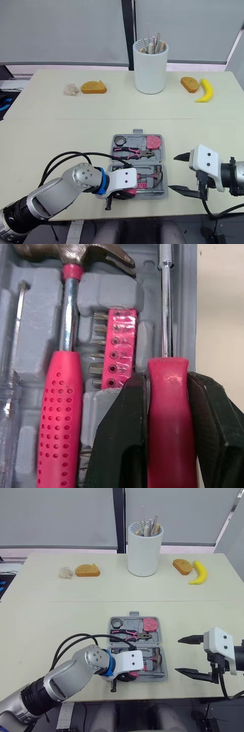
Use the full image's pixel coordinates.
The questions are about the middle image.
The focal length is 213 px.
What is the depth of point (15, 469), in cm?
11.8
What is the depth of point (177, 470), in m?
0.074
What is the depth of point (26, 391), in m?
0.121
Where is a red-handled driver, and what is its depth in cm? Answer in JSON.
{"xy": [168, 418], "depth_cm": 8.1}
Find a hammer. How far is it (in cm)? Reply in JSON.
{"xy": [64, 364], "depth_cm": 11.8}
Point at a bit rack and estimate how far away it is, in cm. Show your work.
Position in the image: (116, 348)
Endpoints: (116, 388), (123, 308)
Apparent span = sqrt((123 - 116)^2 + (388 - 308)^2) = 80 px
Real span: about 4.6 cm
Distance from the camera = focal length * real span / apparent span = 213 * 4.6 / 80 = 12.2 cm
